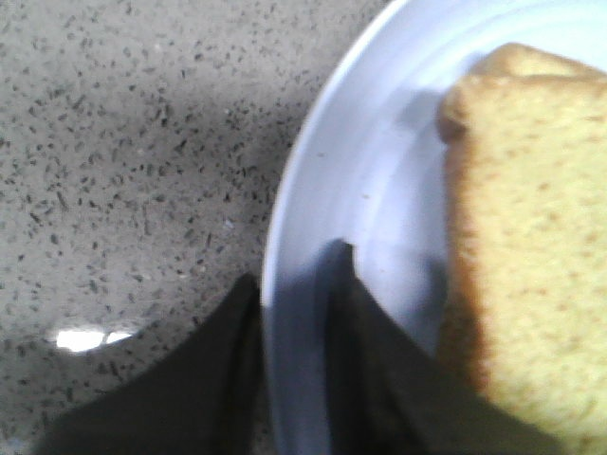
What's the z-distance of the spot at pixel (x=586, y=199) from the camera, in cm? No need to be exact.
12
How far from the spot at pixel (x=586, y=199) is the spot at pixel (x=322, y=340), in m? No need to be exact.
0.08
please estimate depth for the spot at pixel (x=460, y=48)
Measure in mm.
142
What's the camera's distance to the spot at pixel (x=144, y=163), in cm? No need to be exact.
13
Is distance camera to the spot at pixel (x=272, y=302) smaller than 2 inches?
No
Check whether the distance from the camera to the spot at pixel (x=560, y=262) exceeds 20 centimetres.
No
